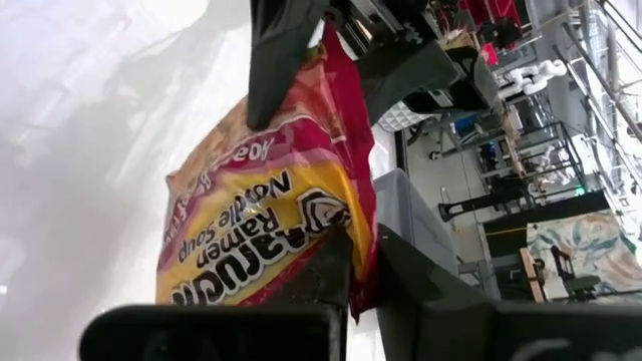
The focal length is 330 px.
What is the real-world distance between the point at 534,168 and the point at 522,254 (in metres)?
2.966

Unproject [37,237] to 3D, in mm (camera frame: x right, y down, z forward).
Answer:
(-152, 29, 172)

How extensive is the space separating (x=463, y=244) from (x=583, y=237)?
5.144ft

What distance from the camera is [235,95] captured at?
0.329 meters

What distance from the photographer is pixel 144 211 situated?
0.729 ft

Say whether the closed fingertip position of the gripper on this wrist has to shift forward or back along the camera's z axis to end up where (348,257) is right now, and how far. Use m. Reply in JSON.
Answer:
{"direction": "back", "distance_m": 0.029}

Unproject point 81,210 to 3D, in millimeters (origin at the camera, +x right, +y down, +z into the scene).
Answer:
(-143, 17, 192)

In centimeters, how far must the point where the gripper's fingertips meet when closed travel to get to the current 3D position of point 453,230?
408.9

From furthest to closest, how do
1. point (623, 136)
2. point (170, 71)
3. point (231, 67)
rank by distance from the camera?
1. point (623, 136)
2. point (231, 67)
3. point (170, 71)

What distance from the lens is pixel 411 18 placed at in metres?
0.154

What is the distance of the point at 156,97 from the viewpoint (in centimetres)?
25.5

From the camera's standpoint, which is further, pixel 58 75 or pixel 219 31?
pixel 219 31

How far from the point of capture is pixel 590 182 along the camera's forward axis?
4.508m

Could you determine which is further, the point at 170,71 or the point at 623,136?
the point at 623,136

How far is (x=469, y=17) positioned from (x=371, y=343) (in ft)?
12.780

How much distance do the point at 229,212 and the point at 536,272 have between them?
275.1 cm

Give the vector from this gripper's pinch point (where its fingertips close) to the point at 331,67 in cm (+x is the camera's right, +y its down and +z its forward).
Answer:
(-0.7, -6.1, 1.0)

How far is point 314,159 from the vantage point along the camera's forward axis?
0.104 metres

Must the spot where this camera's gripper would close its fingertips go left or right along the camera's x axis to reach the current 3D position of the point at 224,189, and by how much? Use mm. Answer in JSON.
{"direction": "left", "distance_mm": 47}

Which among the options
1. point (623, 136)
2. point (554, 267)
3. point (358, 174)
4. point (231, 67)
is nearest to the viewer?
point (358, 174)

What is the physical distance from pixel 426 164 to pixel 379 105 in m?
3.819

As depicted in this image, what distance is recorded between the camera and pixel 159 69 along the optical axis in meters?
0.264

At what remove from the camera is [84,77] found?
0.214 m

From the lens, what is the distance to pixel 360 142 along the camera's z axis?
0.107m

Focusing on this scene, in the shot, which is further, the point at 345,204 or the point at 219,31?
the point at 219,31

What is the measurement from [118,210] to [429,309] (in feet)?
0.703

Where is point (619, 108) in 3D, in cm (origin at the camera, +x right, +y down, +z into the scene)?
(399.6, -99.1, 432.8)
